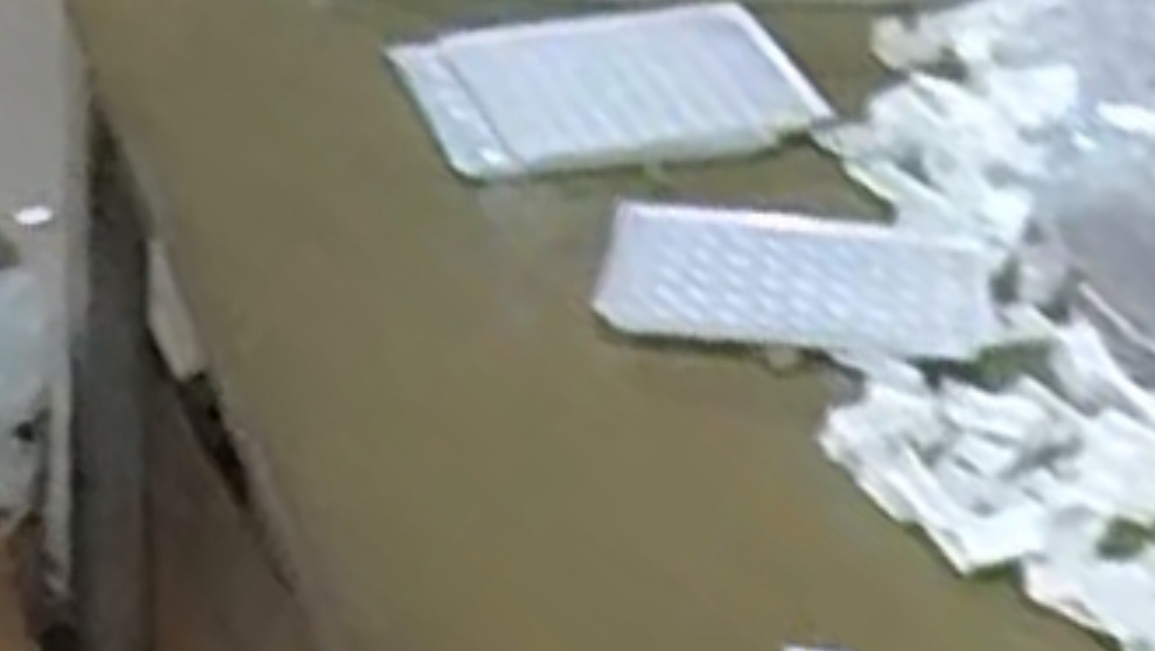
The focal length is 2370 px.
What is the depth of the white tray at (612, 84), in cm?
92.3
